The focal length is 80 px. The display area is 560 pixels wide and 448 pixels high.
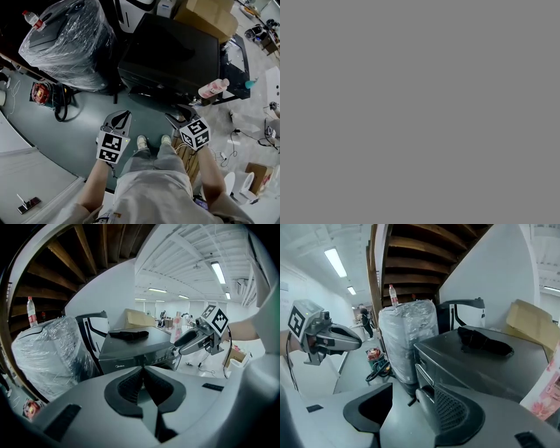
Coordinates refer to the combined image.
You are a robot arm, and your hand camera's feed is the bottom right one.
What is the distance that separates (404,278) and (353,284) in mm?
3166

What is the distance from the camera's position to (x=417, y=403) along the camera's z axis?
0.835 metres

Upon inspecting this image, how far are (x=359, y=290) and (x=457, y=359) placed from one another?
5203 mm

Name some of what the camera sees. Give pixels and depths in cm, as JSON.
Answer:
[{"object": "black cloth", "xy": [483, 340], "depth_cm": 29.6}]

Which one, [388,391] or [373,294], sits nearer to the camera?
[388,391]

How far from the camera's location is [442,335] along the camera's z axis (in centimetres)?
53.2

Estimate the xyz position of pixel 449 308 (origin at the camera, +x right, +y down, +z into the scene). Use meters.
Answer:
(0.415, -0.386, 1.145)

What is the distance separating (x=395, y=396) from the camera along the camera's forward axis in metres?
0.929

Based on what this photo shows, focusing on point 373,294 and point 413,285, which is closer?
point 373,294

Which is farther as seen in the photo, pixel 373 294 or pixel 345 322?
pixel 345 322

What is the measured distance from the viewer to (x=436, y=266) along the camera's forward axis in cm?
119.6

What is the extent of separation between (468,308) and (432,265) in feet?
2.981

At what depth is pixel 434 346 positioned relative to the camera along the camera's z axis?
40.3cm

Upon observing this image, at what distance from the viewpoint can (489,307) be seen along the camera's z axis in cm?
105.6

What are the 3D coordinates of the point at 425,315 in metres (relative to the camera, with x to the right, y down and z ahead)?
(0.050, -0.196, 0.778)

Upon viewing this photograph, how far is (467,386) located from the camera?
0.174m

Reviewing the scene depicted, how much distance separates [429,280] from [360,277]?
2687mm

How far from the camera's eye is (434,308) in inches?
33.77
